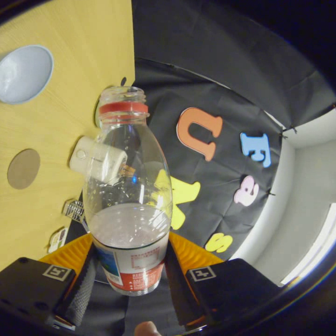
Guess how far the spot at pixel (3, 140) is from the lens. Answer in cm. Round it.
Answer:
around 13 cm
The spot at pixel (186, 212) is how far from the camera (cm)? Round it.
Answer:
around 93 cm
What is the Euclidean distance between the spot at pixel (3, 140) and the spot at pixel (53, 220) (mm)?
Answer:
around 460 mm
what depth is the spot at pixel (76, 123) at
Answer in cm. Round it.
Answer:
around 39 cm
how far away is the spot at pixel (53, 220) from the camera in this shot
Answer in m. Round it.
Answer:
around 0.44 m
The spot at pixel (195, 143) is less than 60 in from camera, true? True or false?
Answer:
true
